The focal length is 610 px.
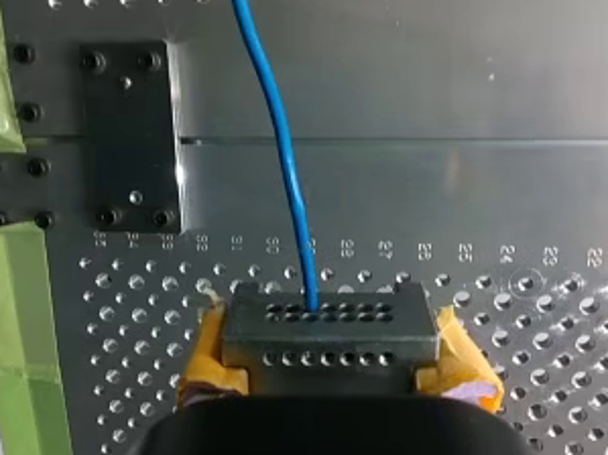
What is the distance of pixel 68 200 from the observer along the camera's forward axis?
0.34 metres

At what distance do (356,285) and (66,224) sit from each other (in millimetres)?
167

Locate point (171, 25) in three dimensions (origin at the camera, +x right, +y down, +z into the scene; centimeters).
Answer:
(-6.5, -10.0, 30.9)

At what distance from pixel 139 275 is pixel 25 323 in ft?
0.27

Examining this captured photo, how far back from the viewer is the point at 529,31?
275 millimetres

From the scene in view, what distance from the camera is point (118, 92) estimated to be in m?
0.32

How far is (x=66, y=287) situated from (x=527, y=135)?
10.41 inches

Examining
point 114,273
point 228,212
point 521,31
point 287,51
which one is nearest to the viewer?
point 521,31

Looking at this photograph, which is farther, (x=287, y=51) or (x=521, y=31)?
(x=287, y=51)

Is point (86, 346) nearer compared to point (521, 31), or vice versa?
point (521, 31)

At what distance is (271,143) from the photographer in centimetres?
31.4

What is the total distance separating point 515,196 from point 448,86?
62mm

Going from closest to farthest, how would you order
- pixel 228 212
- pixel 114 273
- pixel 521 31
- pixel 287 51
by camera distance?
pixel 521 31, pixel 287 51, pixel 228 212, pixel 114 273

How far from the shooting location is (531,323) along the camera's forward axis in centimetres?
30.6

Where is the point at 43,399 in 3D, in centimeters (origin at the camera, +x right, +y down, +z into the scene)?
(-16.0, 10.6, 38.0)

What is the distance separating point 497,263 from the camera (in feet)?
0.99

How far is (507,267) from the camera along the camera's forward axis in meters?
0.30

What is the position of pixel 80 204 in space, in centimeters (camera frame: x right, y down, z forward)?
(-12.4, -1.3, 34.3)

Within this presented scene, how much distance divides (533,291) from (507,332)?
25mm

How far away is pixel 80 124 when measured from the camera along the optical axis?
0.33m

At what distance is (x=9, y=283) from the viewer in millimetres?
365

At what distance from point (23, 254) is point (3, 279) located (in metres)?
0.02

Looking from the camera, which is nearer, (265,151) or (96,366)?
(265,151)
